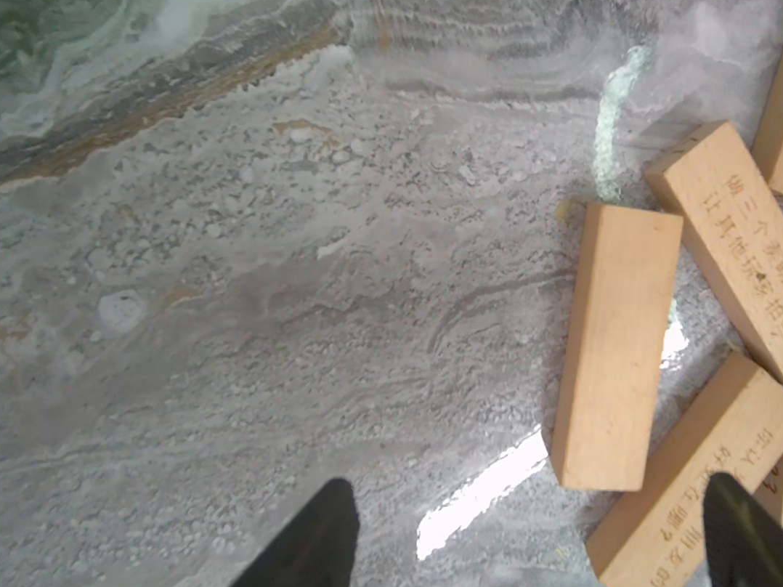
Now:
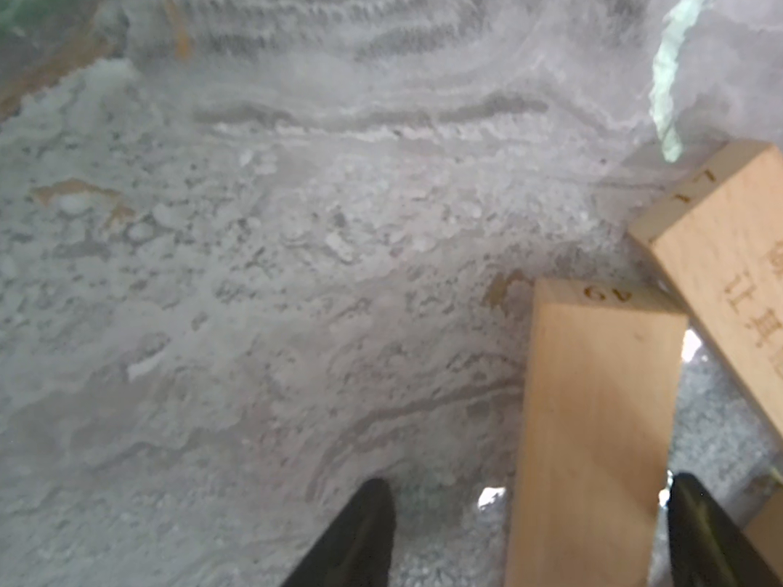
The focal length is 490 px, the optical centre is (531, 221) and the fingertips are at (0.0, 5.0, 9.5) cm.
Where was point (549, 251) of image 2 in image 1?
[595, 185]
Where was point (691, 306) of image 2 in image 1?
[685, 211]
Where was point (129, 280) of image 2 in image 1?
[328, 188]
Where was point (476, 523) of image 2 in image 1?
[539, 372]
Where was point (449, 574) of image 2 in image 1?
[519, 410]
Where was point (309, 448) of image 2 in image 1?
[433, 313]
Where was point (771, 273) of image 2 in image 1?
[729, 193]
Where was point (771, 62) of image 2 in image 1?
[725, 80]
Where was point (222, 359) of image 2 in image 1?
[383, 246]
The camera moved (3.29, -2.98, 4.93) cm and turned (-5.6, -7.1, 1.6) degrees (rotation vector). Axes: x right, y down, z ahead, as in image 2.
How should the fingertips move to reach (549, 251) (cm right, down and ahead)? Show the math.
Same point in image 1: (595, 185)
Lens distortion: small
Without the rotation = (595, 185) rotated by (5.6, 7.1, -1.6) degrees = (658, 132)
Parallax in y = 132 - 251 = -119 px
Pixels from centre = 132 - 221 = -89 px
Depth = (focal length * move down - pixels from centre * move ahead) / parallax = (490 * (-2.98) - (-89) * 4.93) / (-119) = (-1460.2 - (-438.77)) / (-119) = -1021.43 / (-119) = 8.6 cm
Right of the camera = (x - centre x) * depth / focal length = (549 - 531) * 8.6 / 490 = 0.3 cm
Down from the camera = (y - centre y) * depth / focal length = (251 - 221) * 8.6 / 490 = 0.5 cm
From the fingertips = (right, down, depth) - fingertips = (0.3, 0.5, 8.6) - (0.0, 5.0, 9.5) = (0.3, -4.5, -0.9) cm
If I closed now, would that point be between the fingertips? no
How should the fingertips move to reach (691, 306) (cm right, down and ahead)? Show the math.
Same point in image 1: (685, 211)
Lens distortion: small
Without the rotation = (685, 211) rotated by (5.6, 7.1, -1.6) degrees = (755, 156)
Parallax in y = 156 - 306 = -150 px
Pixels from centre = 156 - 221 = -65 px
Depth = (focal length * move down - pixels from centre * move ahead) / parallax = (490 * (-2.98) - (-65) * 4.93) / (-150) = (-1460.2 - (-320.45)) / (-150) = -1139.75 / (-150) = 7.6 cm
Right of the camera = (x - centre x) * depth / focal length = (691 - 531) * 7.6 / 490 = 2.5 cm
Down from the camera = (y - centre y) * depth / focal length = (306 - 221) * 7.6 / 490 = 1.3 cm
From the fingertips = (right, down, depth) - fingertips = (2.5, 1.3, 7.6) - (0.0, 5.0, 9.5) = (2.5, -3.7, -1.9) cm
If I closed now, would that point be between the fingertips? no
